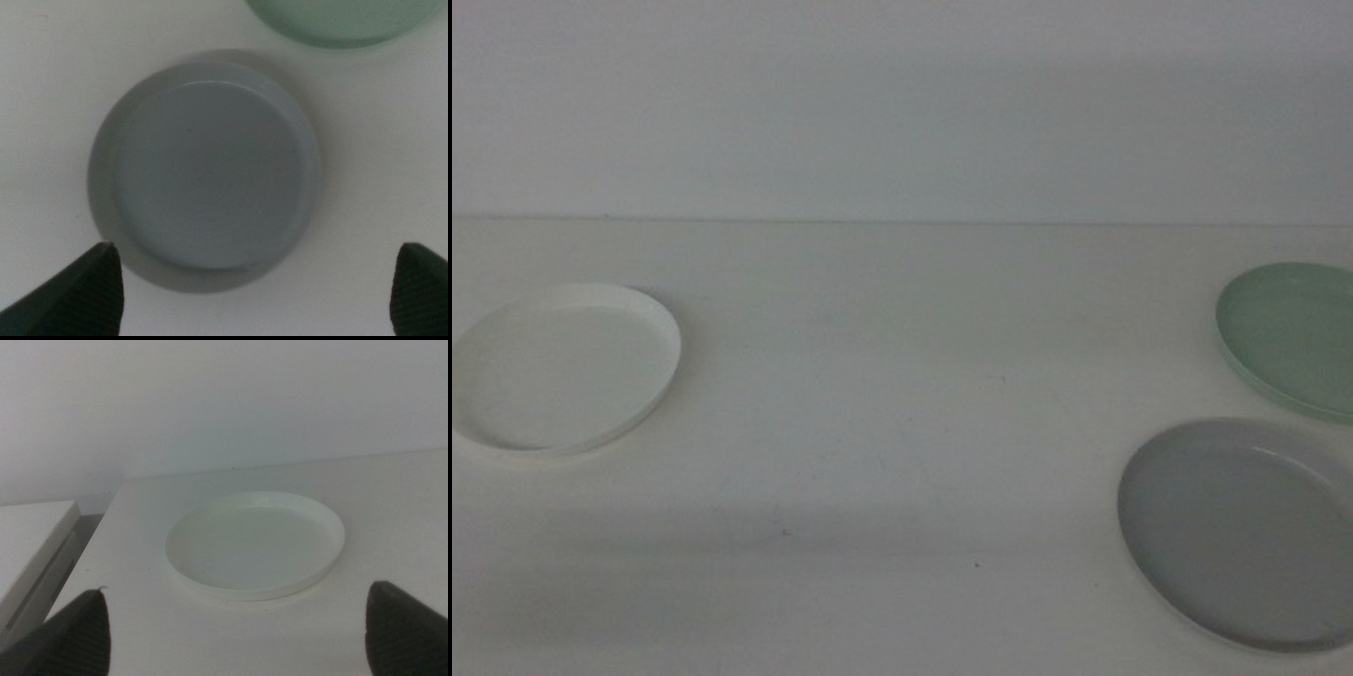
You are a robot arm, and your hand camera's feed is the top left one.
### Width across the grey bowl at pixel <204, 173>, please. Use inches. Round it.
~7 inches.

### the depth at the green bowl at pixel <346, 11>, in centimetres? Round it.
~38 centimetres.

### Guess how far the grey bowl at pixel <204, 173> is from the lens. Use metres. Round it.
~0.36 metres.

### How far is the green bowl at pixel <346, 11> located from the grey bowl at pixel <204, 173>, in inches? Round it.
~7 inches.

